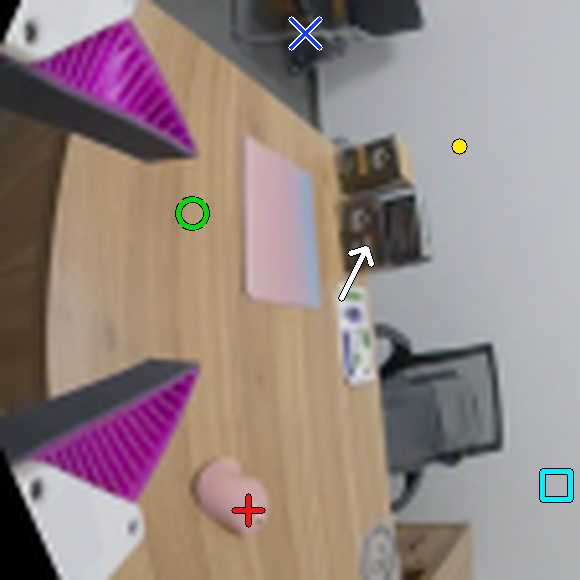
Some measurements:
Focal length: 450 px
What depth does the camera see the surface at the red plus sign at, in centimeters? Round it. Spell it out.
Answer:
Fifty centimetres
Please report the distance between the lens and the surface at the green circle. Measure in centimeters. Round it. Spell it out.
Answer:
Fifty-seven centimetres
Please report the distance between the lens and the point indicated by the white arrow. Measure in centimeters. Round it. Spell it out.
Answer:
Ninety centimetres
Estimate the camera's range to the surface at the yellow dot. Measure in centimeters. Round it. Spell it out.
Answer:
Two hundred five centimetres
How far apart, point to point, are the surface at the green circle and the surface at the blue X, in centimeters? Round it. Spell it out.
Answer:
One hundred ninety centimetres
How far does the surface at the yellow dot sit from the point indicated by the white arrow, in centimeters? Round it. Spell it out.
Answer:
One hundred forty-eight centimetres
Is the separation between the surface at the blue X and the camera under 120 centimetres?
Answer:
No
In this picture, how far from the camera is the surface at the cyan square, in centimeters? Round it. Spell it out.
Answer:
One hundred fifty-nine centimetres
